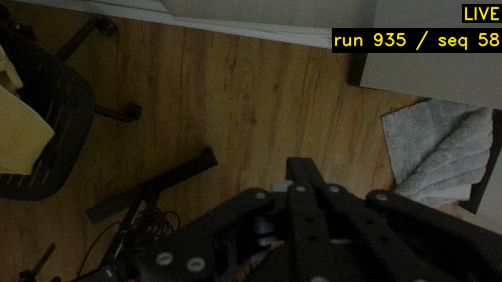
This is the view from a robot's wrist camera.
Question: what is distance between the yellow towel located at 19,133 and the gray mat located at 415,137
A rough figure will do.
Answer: 1.5 m.

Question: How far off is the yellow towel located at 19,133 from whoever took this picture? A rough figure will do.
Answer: 0.7 m.

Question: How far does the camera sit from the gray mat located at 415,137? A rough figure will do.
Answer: 1.4 m.

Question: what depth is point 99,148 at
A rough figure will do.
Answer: 1.2 m.

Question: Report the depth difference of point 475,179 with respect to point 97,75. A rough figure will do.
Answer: 0.3 m.

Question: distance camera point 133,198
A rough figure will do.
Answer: 1.3 m.

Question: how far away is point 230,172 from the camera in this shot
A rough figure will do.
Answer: 1.3 m.

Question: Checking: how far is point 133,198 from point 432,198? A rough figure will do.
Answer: 1.4 m.

